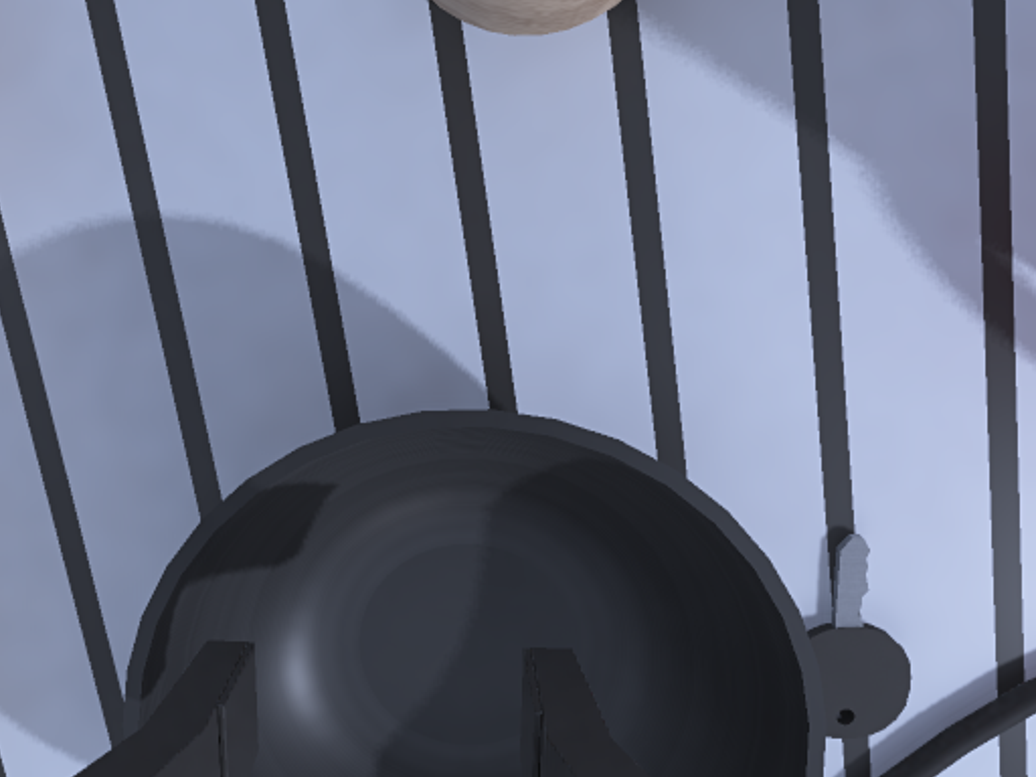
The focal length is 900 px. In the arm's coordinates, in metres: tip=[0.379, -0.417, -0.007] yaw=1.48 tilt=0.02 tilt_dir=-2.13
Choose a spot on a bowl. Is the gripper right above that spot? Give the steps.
Bowl: pixel (427, 658)
Going straight down, the gripper lands at: (407, 593)
Gap right in the picture ≈ 0.004 m
Gap up in the picture ≈ -0.016 m
Picture right, in the arm's axes = (cos(yaw), sin(yaw)) = (cos(1.48), sin(1.48)) = (0.091, 0.996)
Picture up, in the arm's axes = (-sin(yaw), cos(yaw)) = (-0.996, 0.091)
Move = gap right · picture right + gap up · picture up = 0.004 · (0.091, 0.996) + (-0.016) · (-0.996, 0.091) = (0.016, 0.003) m
Goal = tip + move = (0.379, -0.417) + (0.016, 0.003) = (0.395, -0.414) m
Length of the move = √(0.016² + 0.003²) = 0.016 m
Lined up (within 0.02 m)? 0.016 < 0.02, so yes
